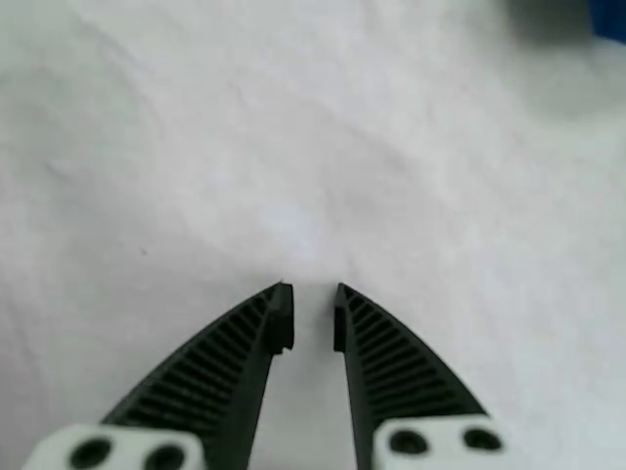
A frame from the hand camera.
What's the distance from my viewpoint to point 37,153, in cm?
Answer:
13.0 cm
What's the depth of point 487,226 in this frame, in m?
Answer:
0.119 m
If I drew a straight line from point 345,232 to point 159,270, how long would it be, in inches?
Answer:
2.2 in
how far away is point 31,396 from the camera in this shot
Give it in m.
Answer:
0.142 m
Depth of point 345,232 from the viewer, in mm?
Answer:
124 mm
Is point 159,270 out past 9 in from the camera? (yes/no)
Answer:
no
